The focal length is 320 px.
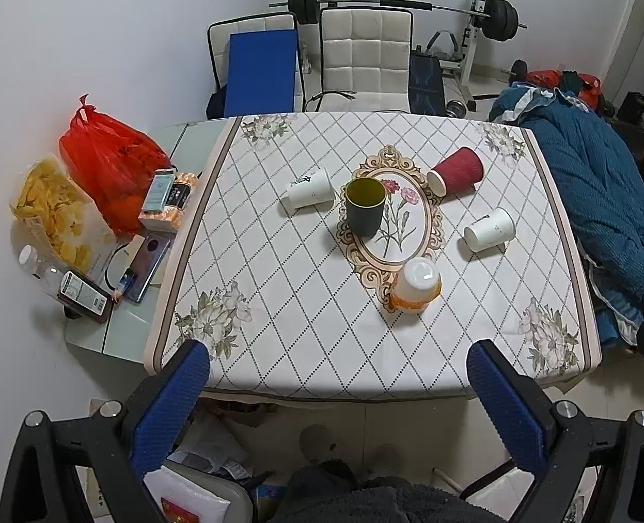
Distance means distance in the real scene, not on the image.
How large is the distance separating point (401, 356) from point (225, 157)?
629mm

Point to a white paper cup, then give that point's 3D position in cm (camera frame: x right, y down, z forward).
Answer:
(310, 195), at (-2.4, -13.1, 62.6)

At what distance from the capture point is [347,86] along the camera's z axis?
1.339 m

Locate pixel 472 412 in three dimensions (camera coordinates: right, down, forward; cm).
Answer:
(59.7, 61.5, 107.0)

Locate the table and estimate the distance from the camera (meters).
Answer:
(587,312), 0.498 meters

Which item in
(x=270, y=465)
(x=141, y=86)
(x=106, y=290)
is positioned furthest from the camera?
(x=270, y=465)

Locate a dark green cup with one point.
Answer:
[364,207]

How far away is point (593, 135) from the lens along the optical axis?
46.25 inches

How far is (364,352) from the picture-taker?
518 mm

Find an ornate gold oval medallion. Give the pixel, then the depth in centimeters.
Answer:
(394, 229), 62.7 centimeters

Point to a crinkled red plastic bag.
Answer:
(110, 162)

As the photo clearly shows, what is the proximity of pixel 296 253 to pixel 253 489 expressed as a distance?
79.4 cm

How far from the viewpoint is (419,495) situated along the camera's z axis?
342mm

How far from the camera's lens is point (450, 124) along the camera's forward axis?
0.771 metres

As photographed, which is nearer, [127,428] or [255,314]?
[127,428]

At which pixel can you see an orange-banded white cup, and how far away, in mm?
(415, 284), 471 mm

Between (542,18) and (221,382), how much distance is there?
9.882 ft

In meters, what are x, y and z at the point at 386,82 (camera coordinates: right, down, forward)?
(0.294, -0.837, 1.295)

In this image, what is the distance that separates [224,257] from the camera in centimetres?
62.5

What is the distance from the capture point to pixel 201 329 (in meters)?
0.557

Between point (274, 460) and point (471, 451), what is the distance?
773 mm

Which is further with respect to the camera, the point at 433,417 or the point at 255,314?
the point at 433,417

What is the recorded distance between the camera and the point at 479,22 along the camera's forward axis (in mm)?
1519
